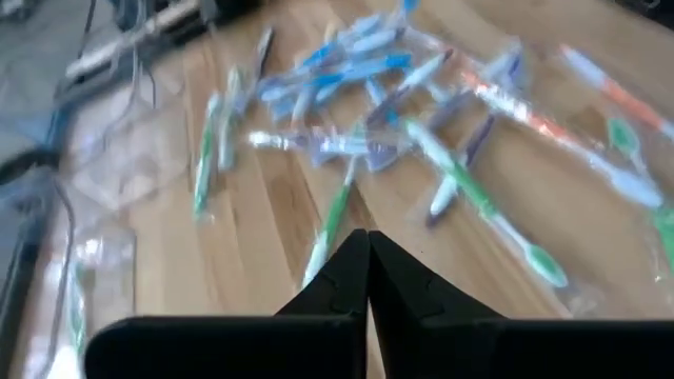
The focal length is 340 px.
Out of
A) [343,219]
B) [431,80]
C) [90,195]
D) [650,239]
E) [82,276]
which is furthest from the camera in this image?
[90,195]

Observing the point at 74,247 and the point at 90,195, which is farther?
the point at 90,195

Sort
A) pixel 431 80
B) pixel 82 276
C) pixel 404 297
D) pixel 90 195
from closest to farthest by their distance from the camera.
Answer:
pixel 404 297
pixel 431 80
pixel 82 276
pixel 90 195

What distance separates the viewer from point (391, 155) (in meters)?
0.32

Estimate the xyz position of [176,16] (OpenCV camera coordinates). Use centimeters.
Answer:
(-32.0, -34.6, 66.3)

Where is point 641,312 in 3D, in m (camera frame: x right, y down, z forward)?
(0.189, 0.075, 0.211)

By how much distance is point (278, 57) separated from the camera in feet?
1.62

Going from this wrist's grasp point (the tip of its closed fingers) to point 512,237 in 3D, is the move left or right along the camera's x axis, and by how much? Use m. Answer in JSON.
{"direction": "right", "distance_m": 0.121}

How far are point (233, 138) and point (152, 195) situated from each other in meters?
0.13

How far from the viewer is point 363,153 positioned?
31.9 cm

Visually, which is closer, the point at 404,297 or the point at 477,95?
the point at 404,297

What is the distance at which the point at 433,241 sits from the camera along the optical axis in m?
0.28

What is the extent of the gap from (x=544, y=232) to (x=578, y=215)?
2.8 cm

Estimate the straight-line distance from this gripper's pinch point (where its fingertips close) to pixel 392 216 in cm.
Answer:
19.8

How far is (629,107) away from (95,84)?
783 millimetres

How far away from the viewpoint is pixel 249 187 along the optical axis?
0.38m

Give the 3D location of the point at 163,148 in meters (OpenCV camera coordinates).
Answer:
(-0.244, -0.061, 0.472)

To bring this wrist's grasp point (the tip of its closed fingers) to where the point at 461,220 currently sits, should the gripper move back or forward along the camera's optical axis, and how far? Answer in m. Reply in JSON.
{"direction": "forward", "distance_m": 0.170}

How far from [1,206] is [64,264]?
158mm

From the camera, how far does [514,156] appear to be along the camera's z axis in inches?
11.53

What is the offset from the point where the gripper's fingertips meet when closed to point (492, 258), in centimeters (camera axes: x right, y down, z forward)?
(10.6, 3.1, 14.8)

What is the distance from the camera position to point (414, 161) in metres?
0.32

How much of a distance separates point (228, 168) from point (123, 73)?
1.315ft

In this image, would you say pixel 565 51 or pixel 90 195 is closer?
pixel 565 51

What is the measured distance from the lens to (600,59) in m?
0.32

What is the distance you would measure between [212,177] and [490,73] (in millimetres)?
324

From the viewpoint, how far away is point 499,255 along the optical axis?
10.11 inches
